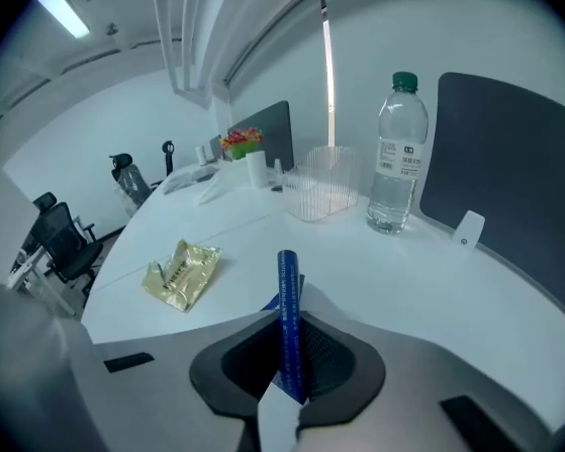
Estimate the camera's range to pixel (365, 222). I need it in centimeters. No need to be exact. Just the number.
24
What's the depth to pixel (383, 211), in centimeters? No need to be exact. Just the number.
20
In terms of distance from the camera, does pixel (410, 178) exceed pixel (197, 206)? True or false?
false
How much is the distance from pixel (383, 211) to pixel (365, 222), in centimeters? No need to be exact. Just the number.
5
